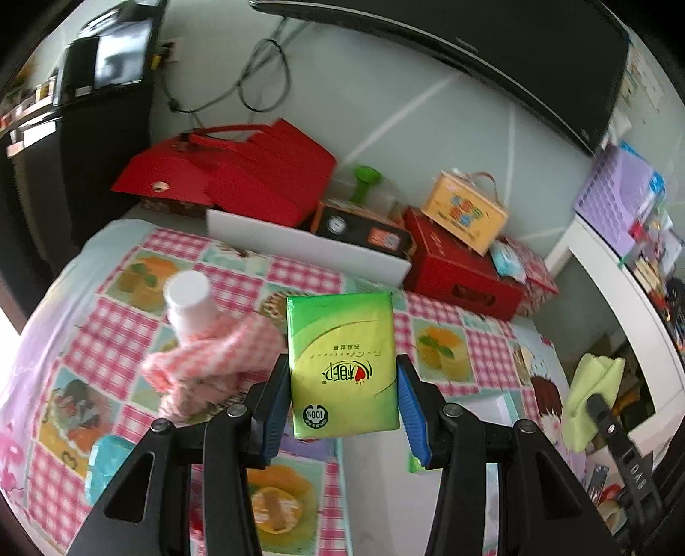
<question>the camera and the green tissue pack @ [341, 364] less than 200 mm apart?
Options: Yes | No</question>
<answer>Yes</answer>
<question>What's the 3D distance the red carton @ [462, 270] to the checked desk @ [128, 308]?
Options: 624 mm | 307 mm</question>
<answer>624 mm</answer>
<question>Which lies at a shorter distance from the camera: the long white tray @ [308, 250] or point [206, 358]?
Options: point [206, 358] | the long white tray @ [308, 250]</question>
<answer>point [206, 358]</answer>
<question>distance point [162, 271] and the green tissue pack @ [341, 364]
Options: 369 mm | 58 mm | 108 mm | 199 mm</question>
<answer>369 mm</answer>
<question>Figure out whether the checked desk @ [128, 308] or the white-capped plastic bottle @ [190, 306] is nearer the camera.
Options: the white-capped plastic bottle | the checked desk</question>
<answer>the white-capped plastic bottle</answer>
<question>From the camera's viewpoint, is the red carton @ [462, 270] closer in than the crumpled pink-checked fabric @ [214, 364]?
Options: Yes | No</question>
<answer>No</answer>
